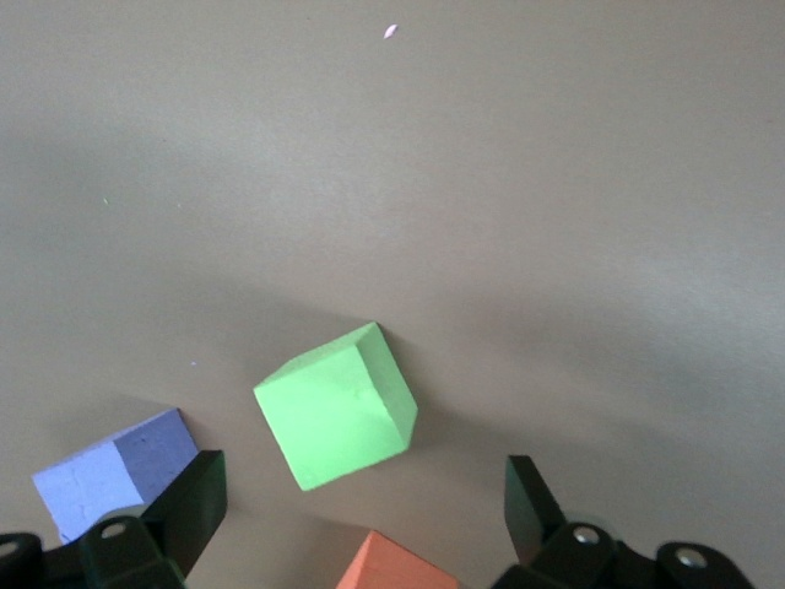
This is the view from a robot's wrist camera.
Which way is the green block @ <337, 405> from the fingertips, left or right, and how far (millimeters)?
19 millimeters left, roughly.

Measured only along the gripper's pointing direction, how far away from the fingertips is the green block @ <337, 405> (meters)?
Estimated 0.072 meters.

